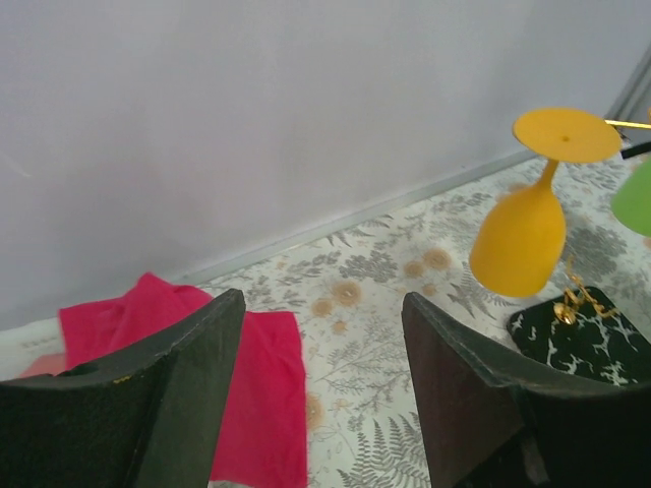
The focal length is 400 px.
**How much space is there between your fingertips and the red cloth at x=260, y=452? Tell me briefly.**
The gap from the gripper tips to the red cloth at x=260, y=452 is around 32.1 cm.

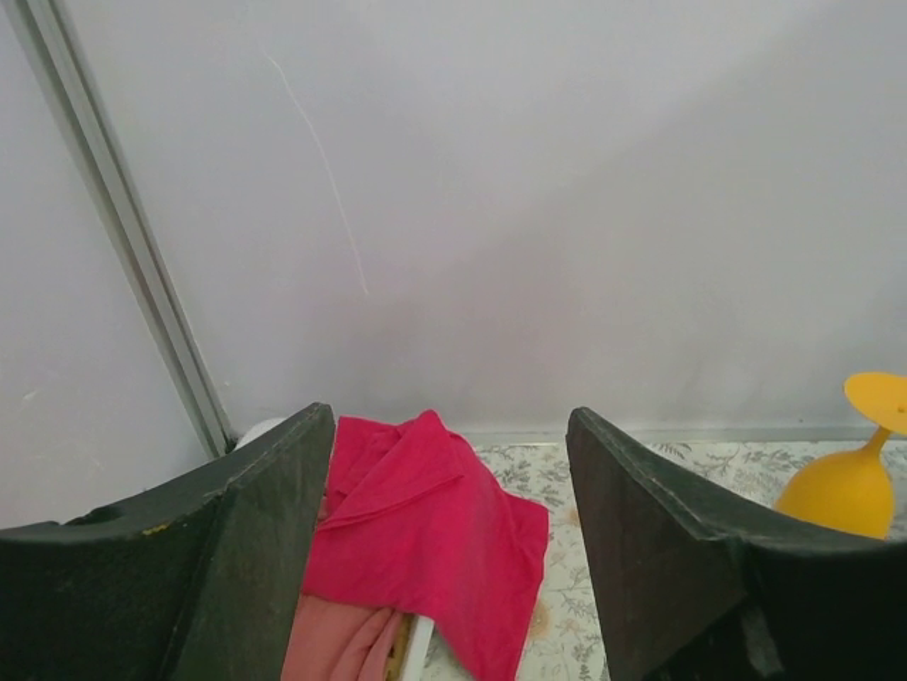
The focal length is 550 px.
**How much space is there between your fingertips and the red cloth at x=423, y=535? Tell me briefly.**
The gap from the gripper tips to the red cloth at x=423, y=535 is around 40.9 cm.

